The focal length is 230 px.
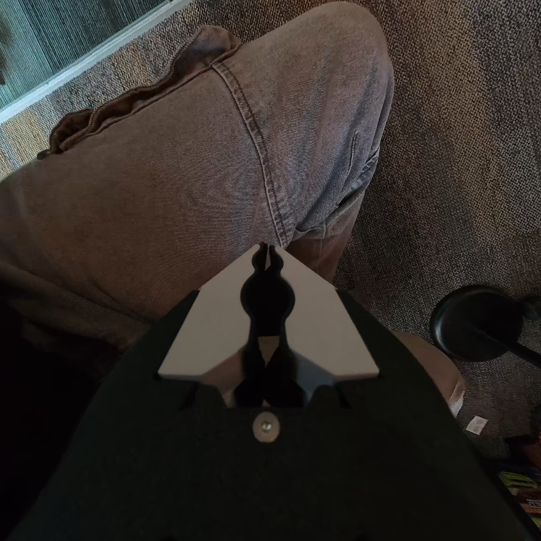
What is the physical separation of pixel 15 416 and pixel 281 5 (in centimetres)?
93.8

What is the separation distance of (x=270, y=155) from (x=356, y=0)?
790 millimetres

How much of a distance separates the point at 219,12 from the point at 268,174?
2.682 feet

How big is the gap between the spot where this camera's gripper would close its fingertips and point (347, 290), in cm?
64.2

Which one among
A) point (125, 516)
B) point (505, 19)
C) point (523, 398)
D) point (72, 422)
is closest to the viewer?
point (125, 516)

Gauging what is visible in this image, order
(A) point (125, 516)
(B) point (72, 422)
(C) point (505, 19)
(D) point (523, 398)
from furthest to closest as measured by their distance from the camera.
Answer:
(D) point (523, 398), (C) point (505, 19), (B) point (72, 422), (A) point (125, 516)

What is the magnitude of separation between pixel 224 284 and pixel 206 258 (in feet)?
0.165

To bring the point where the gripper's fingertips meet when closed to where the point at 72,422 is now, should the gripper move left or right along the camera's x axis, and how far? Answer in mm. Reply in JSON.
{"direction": "left", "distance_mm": 161}

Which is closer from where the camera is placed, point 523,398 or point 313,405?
point 313,405

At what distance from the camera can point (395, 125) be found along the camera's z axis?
2.069 feet

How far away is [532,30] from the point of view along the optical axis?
0.555 meters

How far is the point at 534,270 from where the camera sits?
2.160ft

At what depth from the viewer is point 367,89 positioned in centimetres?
14.7

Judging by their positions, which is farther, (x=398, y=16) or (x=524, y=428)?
(x=524, y=428)

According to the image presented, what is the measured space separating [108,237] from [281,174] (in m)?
0.114

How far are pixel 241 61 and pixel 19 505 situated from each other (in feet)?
0.979

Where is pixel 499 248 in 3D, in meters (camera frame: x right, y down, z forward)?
(0.665, -0.063, 0.660)

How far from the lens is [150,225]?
13.7cm

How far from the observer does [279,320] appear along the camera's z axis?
7.26 inches

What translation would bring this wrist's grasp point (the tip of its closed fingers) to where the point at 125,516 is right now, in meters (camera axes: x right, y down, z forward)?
(-0.024, 0.057, -0.114)

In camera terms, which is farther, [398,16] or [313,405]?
[398,16]

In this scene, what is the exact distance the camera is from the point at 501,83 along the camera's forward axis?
584 millimetres

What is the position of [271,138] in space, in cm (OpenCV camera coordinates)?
(0.1, -8.0, 13.8)

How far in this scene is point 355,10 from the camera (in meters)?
0.151

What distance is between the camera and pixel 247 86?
137mm

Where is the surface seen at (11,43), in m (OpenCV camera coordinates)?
(-0.804, -0.703, 0.704)

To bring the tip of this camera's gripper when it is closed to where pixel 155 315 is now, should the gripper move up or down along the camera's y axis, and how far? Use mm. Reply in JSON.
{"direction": "down", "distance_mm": 45}
